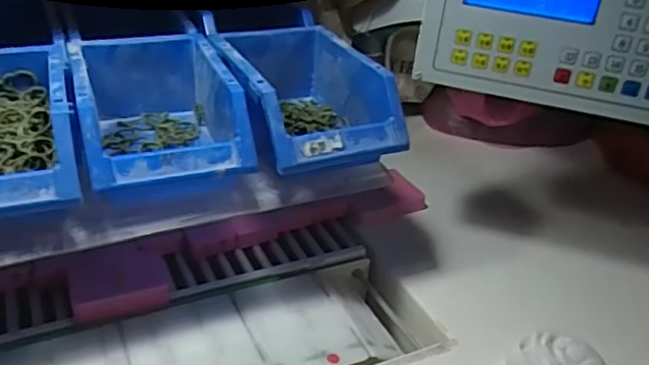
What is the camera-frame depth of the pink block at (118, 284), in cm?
52.1
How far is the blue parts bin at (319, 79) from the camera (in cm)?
56.0
